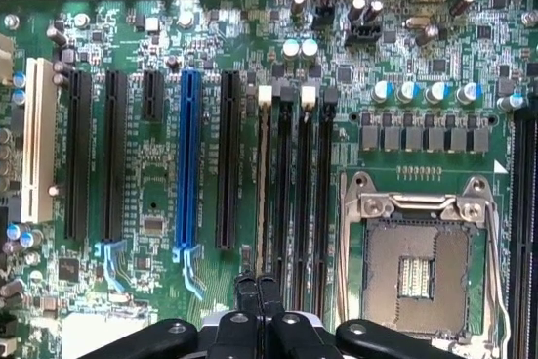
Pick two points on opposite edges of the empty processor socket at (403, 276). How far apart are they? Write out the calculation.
Real size ≈ 4.8 cm
Edge pixels: (364, 275), (463, 279)
Apparent size = √((463 − 364)² + (279 − 275)²) = 99 px
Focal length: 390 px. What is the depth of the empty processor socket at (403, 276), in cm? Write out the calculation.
Distance from the camera = focal length × real size / apparent size = 390 × 4.8 / 99 = 18.9 cm
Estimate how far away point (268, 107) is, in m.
0.186
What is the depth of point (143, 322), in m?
0.205
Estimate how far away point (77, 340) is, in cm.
20.2
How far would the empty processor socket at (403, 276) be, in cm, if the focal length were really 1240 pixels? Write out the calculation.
Distance from the camera = focal length × real size / apparent size = 1240 × 4.8 / 99 = 60.1 cm
